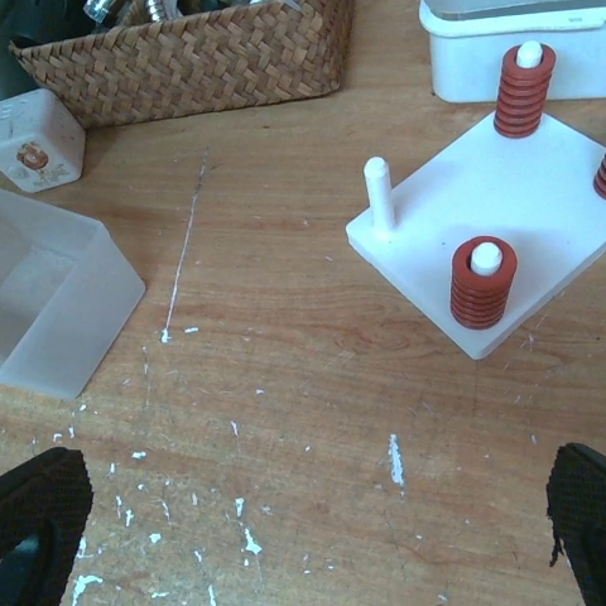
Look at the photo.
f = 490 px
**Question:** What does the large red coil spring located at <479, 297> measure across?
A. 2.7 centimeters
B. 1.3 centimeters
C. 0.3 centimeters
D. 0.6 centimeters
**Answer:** A

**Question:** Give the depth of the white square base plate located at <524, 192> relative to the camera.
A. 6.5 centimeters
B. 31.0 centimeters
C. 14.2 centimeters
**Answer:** B

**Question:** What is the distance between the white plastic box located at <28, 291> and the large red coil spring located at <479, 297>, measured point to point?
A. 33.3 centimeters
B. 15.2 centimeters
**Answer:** A

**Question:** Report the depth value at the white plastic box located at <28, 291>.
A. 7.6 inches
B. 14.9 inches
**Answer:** B

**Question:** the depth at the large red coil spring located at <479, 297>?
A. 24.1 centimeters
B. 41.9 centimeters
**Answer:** A

